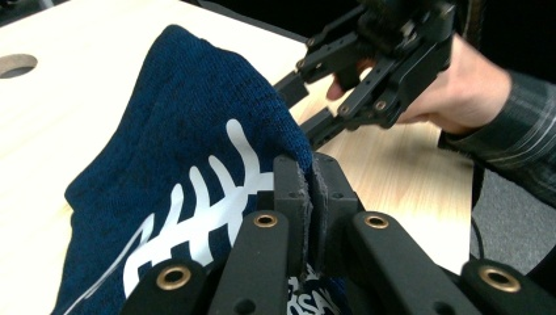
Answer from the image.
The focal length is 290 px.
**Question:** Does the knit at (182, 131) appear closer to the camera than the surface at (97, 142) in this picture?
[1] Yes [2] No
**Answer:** [1]

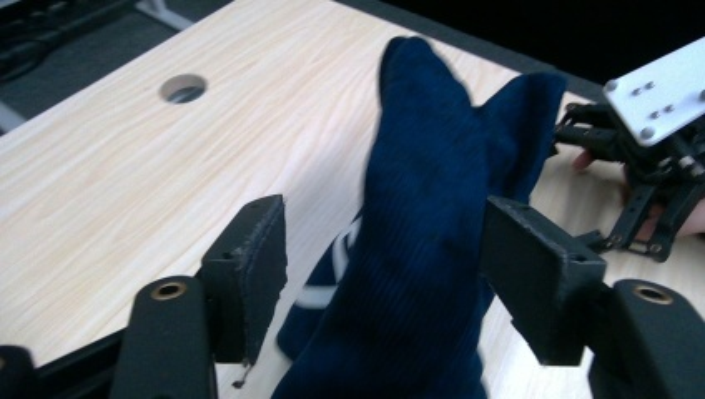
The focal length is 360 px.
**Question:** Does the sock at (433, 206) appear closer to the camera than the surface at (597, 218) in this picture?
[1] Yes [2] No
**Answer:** [1]

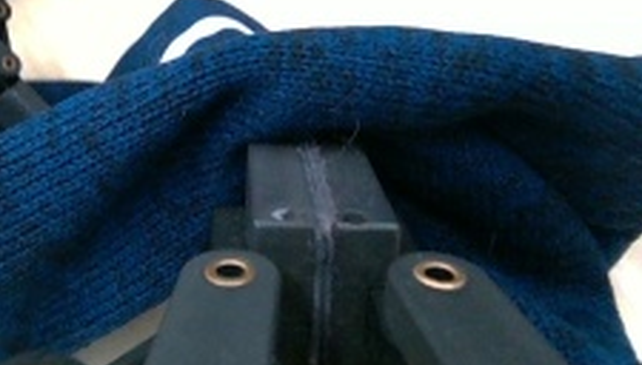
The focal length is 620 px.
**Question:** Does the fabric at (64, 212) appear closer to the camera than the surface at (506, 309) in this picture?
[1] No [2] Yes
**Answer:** [1]

